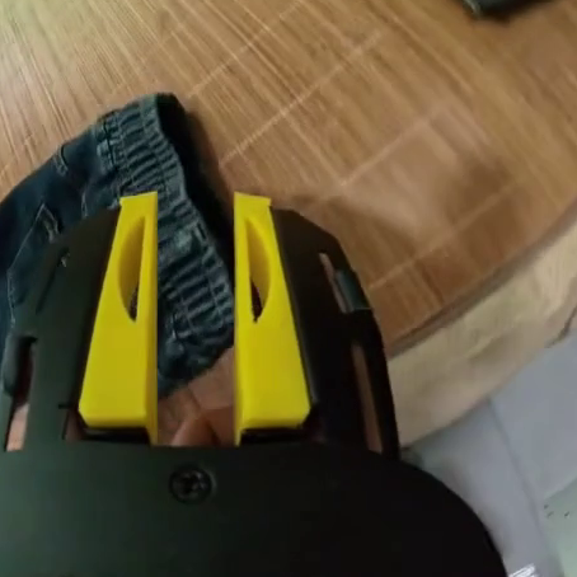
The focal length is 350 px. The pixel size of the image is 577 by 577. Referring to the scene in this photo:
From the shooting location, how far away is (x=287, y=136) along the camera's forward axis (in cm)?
20.2

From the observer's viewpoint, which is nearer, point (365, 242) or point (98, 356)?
point (98, 356)

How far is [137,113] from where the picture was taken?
0.635 ft

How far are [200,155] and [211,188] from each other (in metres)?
0.026

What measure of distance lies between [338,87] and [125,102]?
0.166 m

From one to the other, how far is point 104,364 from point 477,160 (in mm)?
201

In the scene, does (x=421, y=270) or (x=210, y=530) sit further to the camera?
(x=421, y=270)

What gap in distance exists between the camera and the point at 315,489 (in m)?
0.053

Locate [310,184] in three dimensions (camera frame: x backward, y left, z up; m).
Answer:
(-0.202, -0.014, 0.060)

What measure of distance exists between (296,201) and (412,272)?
7.8cm

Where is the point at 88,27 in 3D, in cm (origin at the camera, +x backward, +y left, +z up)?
(-22.7, 17.6, 23.8)

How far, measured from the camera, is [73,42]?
23.4 centimetres

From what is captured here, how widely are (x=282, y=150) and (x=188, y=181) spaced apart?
0.061 m

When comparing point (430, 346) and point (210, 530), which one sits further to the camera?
point (430, 346)

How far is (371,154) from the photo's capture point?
192 millimetres

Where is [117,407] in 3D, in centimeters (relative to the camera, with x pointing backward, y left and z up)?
(-6.1, 3.1, -2.4)

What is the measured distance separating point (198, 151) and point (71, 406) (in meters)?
0.197

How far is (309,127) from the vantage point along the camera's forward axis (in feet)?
0.648

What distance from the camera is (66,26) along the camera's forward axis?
0.766 feet

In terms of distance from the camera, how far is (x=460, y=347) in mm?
196

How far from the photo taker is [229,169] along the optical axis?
0.214 meters
